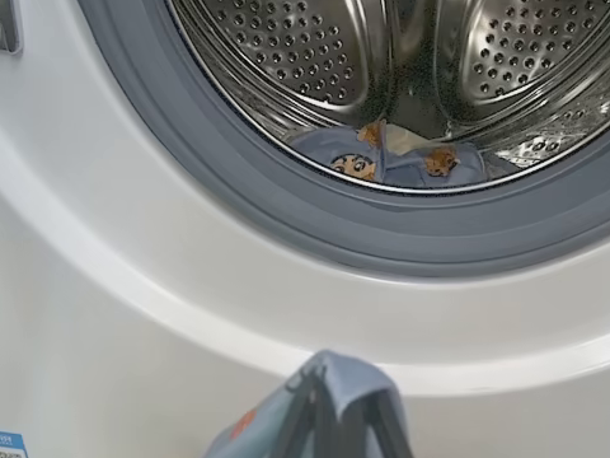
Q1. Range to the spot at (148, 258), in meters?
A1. Estimated at 0.349 m.

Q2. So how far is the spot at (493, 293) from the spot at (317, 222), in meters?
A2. Close to 0.112 m.

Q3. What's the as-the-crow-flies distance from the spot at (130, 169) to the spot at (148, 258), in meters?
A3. ~0.053 m

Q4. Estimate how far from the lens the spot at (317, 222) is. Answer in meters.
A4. It's 0.335 m away.

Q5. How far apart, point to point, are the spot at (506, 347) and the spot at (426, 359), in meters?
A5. Roughly 0.050 m.

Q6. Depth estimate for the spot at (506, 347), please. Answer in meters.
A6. I'd estimate 0.373 m.

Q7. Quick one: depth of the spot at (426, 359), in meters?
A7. Looks like 0.382 m.

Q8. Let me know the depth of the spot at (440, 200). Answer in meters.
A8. Roughly 0.350 m.

